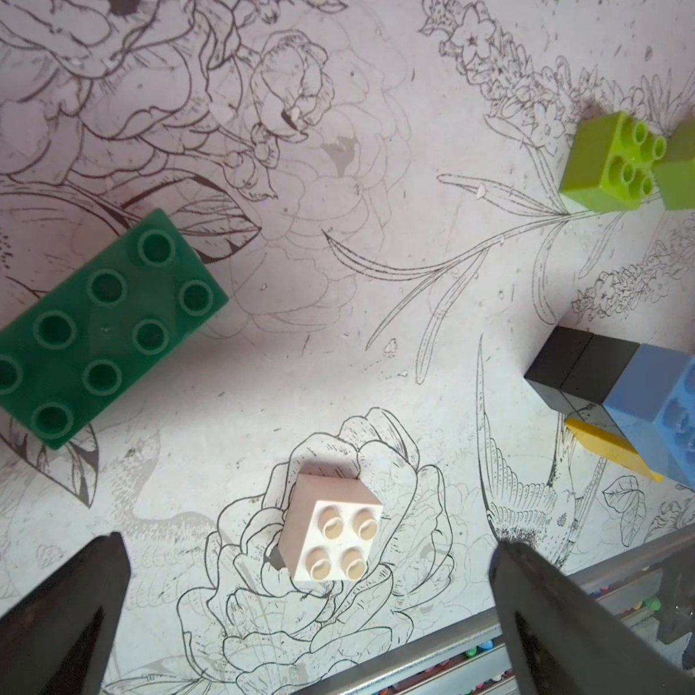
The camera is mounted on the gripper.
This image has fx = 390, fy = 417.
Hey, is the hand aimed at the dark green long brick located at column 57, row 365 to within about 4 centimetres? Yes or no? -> No
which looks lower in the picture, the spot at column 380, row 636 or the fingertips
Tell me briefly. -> The spot at column 380, row 636 is lower in the picture.
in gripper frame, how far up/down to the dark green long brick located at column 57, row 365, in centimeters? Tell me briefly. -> Move 3.7 centimetres up.
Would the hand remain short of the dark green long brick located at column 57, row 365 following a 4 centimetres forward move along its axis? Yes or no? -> No
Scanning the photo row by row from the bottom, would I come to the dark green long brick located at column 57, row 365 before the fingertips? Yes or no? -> No.
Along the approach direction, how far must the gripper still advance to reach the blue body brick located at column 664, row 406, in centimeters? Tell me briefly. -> About 6.4 centimetres.
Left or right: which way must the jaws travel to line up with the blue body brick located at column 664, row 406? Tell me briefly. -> Right, that's it.
